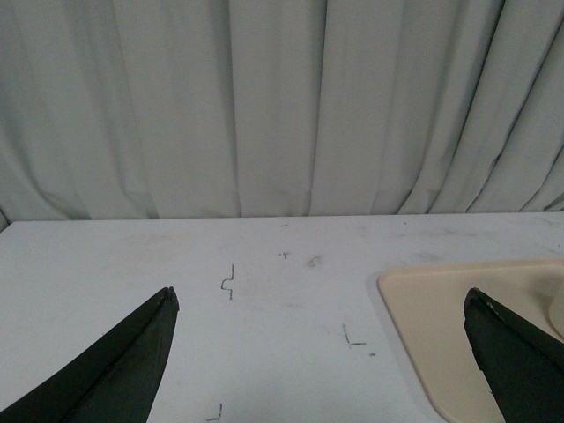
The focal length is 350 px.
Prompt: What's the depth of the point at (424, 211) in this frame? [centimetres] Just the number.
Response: 63.9

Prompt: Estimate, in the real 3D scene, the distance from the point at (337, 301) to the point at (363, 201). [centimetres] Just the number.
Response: 21.9

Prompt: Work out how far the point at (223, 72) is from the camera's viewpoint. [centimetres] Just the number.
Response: 47.0

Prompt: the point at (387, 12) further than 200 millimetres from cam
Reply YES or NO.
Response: YES

